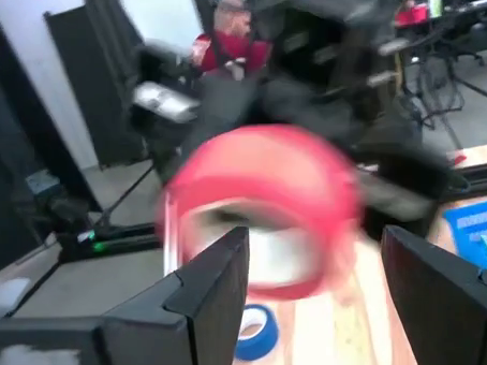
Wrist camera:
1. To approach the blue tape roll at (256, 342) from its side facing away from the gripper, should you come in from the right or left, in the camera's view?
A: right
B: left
B
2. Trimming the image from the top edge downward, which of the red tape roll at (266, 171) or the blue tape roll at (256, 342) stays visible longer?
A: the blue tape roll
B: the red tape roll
A
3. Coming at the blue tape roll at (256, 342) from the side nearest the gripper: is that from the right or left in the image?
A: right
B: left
A
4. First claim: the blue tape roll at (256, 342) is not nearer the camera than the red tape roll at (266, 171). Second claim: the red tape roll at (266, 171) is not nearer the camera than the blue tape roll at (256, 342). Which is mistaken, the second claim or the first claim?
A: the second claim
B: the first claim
A
